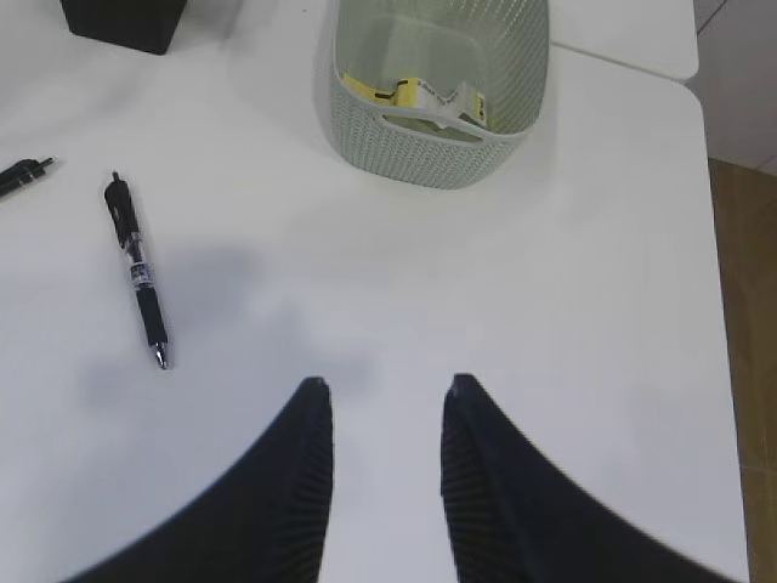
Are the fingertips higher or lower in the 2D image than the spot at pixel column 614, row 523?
higher

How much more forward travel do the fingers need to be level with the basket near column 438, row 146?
0.303m

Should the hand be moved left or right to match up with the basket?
right

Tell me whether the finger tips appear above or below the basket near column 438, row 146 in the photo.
below

